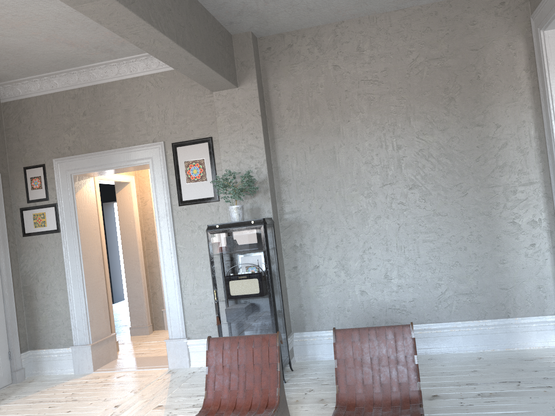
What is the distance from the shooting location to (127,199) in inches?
273

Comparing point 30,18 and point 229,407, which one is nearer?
point 229,407

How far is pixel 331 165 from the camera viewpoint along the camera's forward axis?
475 cm

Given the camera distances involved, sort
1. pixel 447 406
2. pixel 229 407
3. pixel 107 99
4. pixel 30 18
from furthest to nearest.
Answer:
pixel 107 99, pixel 30 18, pixel 447 406, pixel 229 407

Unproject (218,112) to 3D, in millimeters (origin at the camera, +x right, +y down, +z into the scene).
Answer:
(-797, -946, 4776)

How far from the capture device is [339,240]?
4.74 metres

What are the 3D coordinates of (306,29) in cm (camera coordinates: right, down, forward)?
(8, -178, 479)

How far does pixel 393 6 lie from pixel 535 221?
2.39 m

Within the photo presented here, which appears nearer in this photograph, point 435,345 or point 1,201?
point 435,345

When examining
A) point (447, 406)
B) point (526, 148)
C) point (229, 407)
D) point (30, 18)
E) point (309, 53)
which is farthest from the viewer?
point (309, 53)

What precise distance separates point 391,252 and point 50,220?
12.4ft

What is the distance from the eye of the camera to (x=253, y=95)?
470 centimetres

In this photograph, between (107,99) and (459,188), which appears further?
(107,99)

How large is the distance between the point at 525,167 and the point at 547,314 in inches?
53.1

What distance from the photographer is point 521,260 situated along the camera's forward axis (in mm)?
4404

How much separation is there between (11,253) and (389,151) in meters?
4.32

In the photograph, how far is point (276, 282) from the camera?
173 inches

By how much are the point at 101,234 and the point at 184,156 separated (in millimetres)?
1861

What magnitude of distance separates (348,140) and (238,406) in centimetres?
271

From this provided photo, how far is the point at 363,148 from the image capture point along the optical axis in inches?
184

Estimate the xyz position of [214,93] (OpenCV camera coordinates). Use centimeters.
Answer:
(-84, -114, 478)

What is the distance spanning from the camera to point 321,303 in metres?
4.78

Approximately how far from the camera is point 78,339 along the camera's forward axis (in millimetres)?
5329
